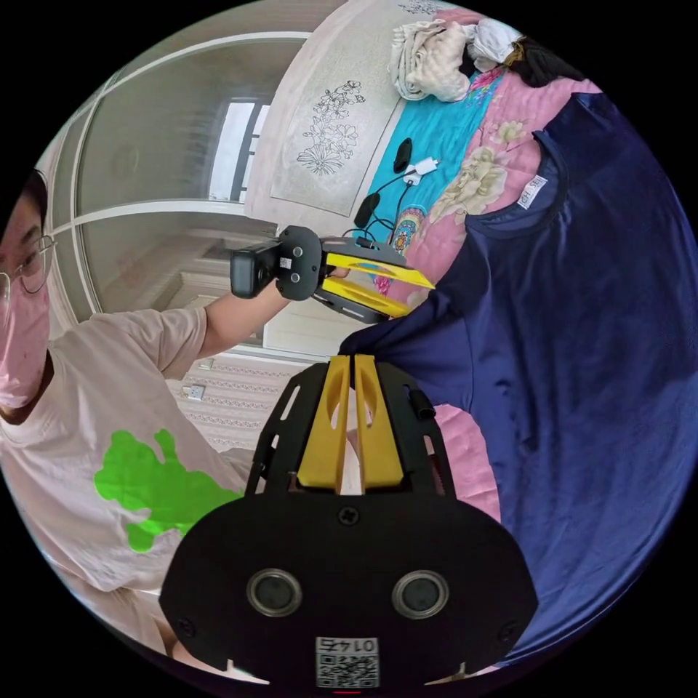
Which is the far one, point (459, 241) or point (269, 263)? point (459, 241)
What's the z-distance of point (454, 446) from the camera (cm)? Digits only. 26.4
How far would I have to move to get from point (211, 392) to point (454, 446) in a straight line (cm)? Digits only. 152.2
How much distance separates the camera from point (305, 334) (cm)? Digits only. 147.8
